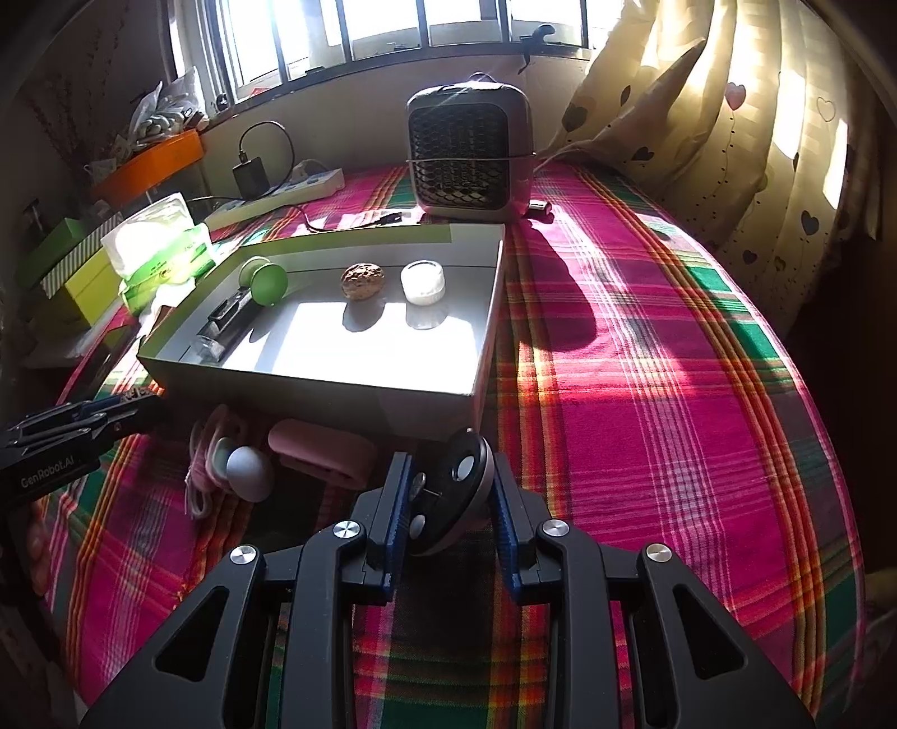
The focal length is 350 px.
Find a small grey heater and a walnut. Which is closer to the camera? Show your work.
Small grey heater: at (471, 158), depth ≈ 24.9 cm
Walnut: at (363, 279), depth ≈ 21.3 cm
Comparison: 21.3 < 24.9
Closer: walnut
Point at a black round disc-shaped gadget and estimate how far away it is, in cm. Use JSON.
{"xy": [449, 499], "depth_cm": 9.8}
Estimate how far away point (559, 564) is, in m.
0.07
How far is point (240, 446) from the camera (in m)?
0.15
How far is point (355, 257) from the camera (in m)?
0.26
